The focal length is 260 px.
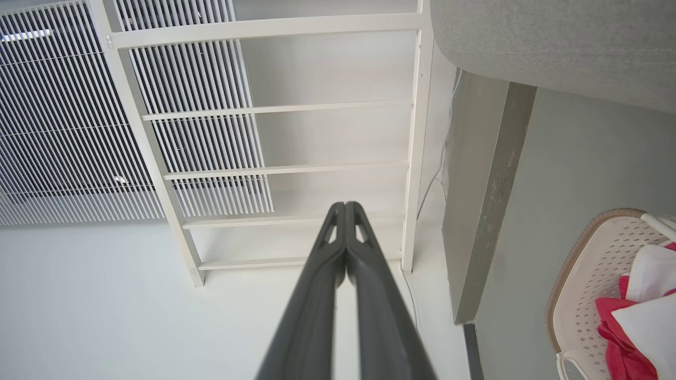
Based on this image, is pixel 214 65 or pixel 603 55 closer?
pixel 603 55

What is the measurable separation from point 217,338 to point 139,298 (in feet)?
1.223

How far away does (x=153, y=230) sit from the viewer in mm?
1108

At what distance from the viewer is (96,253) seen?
42.42 inches

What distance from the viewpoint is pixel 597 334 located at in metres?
0.404

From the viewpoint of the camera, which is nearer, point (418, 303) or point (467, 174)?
point (467, 174)

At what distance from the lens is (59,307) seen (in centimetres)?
100.7

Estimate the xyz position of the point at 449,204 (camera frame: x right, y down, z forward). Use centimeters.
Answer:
(43.1, 5.9, 99.4)

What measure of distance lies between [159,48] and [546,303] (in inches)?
48.90

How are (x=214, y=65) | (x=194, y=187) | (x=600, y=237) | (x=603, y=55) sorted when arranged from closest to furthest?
(x=603, y=55) → (x=600, y=237) → (x=214, y=65) → (x=194, y=187)

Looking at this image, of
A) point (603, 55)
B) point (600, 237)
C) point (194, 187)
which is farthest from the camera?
point (194, 187)

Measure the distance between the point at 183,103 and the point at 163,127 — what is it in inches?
4.07

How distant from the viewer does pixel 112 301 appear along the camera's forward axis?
101.9cm

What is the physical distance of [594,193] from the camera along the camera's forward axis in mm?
477

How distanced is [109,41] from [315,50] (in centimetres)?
59.8

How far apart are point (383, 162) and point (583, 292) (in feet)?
1.879

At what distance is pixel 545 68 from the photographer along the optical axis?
0.209 meters

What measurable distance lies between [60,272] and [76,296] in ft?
0.462

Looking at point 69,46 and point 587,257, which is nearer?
point 587,257

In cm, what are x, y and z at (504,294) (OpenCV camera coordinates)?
(51.7, 32.6, 78.9)

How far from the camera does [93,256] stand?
1.073 meters

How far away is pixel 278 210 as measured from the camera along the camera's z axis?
111.8 cm

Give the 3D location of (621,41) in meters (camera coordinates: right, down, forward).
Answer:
(0.161, -0.084, 0.135)
